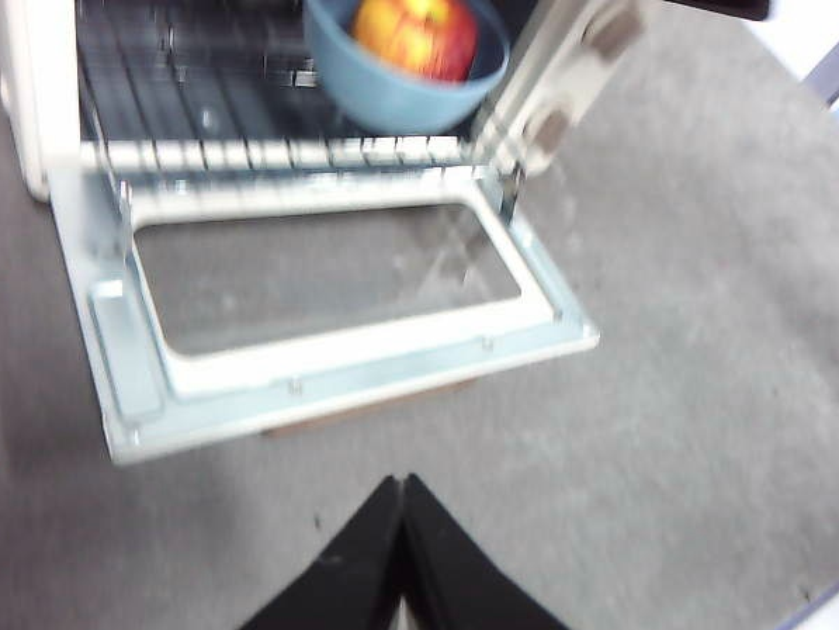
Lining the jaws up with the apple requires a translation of 1.2 cm to the right and 10.5 cm up.
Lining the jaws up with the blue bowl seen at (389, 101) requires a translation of 0.9 cm to the left and 7.0 cm up.
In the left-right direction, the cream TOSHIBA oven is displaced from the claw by 7.9 cm to the left.
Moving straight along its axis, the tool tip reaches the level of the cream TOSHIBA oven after 29.4 cm.
